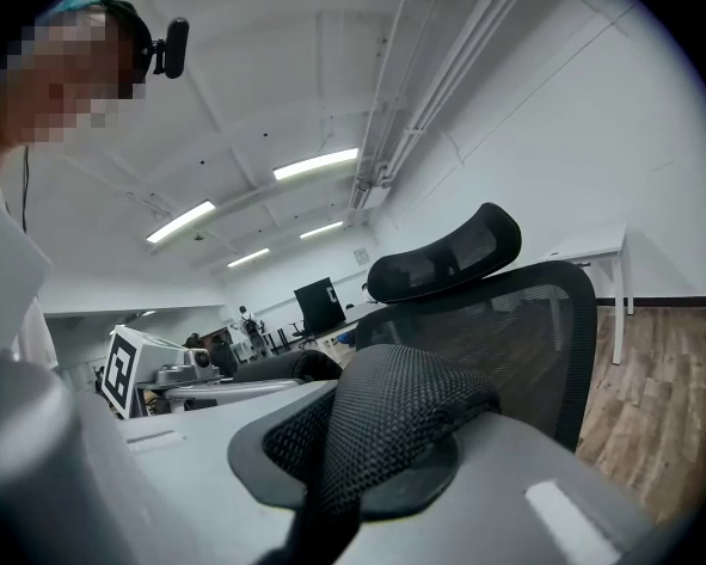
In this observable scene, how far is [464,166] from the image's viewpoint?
6.931ft

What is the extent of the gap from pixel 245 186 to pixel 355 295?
3.998m

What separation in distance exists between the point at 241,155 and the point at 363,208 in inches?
121.80

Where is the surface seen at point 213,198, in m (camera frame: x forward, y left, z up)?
(2.802, 2.695, 1.651)

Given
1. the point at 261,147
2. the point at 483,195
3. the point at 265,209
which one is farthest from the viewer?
the point at 265,209

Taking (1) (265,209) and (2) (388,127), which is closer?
(2) (388,127)

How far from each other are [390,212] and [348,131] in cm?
236.2

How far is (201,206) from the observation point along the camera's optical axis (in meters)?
1.911

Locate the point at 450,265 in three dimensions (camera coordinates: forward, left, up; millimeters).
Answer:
(376, -219, 38)

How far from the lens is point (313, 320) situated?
1722 mm

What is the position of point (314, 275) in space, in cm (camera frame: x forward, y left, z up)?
(539.9, 116.0, 22.0)

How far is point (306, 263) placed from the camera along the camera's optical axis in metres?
5.420

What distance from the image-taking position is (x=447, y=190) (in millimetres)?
2600

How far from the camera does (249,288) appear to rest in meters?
5.178

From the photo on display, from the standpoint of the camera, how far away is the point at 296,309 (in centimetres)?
530.4

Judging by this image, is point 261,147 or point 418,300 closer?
point 418,300

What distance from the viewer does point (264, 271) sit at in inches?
207.83

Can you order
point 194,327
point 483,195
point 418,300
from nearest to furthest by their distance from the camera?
point 418,300 → point 483,195 → point 194,327

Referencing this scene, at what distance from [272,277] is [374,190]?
3.815m

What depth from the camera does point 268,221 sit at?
14.159ft

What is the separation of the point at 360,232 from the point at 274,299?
341.7cm

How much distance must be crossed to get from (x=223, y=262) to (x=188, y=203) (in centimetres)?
228.1

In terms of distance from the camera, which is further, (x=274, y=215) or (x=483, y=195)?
(x=274, y=215)
